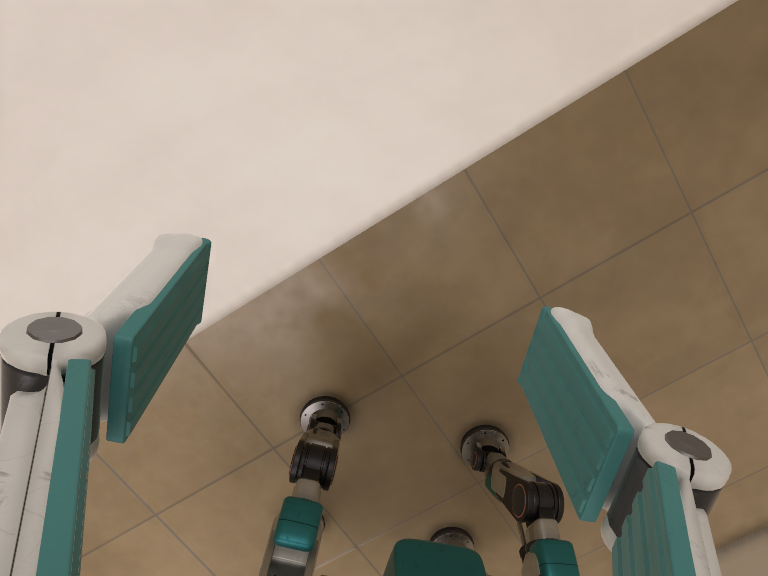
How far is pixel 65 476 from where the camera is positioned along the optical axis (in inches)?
3.49

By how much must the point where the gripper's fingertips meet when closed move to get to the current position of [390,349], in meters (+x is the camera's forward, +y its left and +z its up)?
(1.103, -0.015, -0.103)

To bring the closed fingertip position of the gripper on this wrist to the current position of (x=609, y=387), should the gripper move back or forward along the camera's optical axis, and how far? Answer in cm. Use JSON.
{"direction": "back", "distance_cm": 2.6}

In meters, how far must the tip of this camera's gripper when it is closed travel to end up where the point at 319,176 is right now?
0.23

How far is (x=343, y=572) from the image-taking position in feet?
4.85

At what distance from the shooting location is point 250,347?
1.26 m

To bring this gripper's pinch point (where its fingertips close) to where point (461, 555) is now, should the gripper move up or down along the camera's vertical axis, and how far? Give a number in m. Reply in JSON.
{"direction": "down", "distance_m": 0.353}

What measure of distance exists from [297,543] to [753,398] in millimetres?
957

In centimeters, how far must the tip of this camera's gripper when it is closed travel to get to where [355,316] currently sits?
107.7

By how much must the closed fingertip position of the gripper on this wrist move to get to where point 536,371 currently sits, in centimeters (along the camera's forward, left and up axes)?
(0.7, -4.4, -1.0)

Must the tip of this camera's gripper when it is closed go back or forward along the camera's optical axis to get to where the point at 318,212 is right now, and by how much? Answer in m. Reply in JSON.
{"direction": "forward", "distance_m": 0.225}

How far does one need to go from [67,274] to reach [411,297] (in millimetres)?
864

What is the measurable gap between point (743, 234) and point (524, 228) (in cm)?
39.6

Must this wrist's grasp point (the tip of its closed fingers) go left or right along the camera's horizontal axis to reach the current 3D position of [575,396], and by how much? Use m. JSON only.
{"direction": "right", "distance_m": 0.047}

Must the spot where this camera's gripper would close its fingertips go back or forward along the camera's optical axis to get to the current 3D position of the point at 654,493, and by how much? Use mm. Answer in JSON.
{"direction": "back", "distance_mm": 54}

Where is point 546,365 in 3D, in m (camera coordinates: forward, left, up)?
(0.173, -0.042, -0.020)

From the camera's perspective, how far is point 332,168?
0.39 metres

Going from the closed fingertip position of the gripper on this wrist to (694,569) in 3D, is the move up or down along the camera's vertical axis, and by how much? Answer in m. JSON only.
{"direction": "down", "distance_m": 0.029}

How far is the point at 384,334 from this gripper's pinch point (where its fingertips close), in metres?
1.09

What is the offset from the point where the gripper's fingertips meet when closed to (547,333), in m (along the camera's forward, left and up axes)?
(0.005, -0.046, 0.001)
